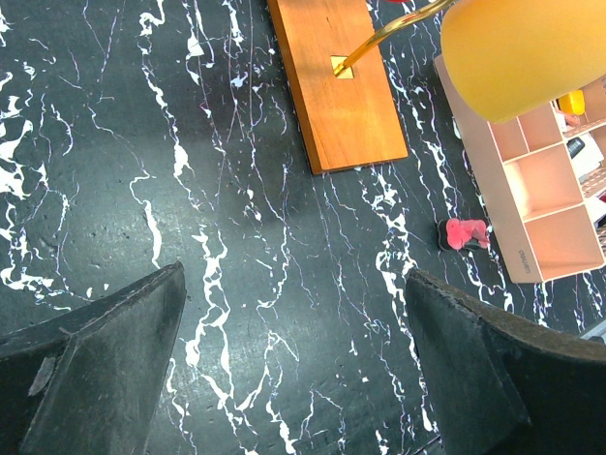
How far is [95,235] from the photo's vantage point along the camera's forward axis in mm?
284

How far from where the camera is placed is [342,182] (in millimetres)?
404

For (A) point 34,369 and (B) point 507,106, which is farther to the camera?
(B) point 507,106

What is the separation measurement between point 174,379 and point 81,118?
0.713 ft

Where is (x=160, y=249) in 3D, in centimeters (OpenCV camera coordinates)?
(-11.6, 1.8, 30.5)

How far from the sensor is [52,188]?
0.275m

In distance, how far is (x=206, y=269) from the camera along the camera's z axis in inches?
12.64

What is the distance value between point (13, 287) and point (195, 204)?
14.1 cm

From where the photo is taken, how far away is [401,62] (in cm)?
47.7

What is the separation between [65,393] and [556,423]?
0.293 ft

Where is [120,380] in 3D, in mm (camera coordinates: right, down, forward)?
(-47, 39, 95)

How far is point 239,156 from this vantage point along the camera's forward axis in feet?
1.153

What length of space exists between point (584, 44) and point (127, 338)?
23.4 cm

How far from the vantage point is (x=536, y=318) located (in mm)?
536

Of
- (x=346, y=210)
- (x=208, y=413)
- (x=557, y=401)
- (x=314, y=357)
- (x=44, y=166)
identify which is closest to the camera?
(x=557, y=401)

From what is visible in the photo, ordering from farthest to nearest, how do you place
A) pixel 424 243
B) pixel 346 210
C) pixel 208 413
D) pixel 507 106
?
pixel 424 243, pixel 346 210, pixel 208 413, pixel 507 106

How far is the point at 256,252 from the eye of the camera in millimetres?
345

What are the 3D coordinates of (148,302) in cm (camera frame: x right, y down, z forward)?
(-4.6, 2.3, 11.3)

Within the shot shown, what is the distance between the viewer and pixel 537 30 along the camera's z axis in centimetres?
18.9

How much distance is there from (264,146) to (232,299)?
14.7 cm

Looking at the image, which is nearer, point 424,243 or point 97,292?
point 97,292

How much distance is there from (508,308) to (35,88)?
1.871 feet

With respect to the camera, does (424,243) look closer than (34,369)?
No
